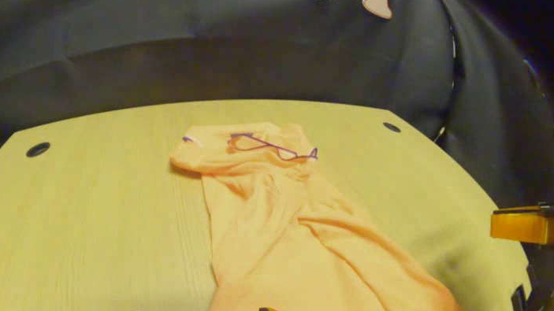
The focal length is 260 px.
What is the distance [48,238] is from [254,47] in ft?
2.07

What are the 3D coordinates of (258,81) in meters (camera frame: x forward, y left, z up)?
(0.653, 0.036, 0.226)

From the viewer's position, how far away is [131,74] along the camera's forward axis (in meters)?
0.51

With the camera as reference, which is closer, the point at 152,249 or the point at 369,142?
the point at 152,249

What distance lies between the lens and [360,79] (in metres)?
0.77

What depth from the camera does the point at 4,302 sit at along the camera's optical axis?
0.296 feet

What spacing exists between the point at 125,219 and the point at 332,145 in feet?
1.30

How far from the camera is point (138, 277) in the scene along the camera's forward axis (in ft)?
0.58

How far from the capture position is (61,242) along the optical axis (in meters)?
0.18

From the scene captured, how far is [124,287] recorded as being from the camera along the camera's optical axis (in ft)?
0.54

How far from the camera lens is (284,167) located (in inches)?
12.45

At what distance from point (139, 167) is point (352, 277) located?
1.073 feet

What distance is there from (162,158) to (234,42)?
407 mm

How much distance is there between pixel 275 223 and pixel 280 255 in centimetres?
3.6

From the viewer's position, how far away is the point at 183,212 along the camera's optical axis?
0.27m

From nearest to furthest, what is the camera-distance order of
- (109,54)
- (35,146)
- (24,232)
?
(24,232) < (35,146) < (109,54)

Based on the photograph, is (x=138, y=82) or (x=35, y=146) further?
(x=138, y=82)

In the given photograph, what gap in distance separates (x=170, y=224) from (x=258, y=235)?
99 millimetres

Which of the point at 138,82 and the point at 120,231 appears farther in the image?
the point at 138,82

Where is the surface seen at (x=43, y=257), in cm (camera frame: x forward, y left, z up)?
(15.9, 24.3, -11.2)

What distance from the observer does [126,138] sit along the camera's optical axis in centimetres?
40.4

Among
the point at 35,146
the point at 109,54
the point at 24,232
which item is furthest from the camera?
the point at 109,54

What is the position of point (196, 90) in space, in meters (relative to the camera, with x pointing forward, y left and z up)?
(0.600, 0.188, 0.192)
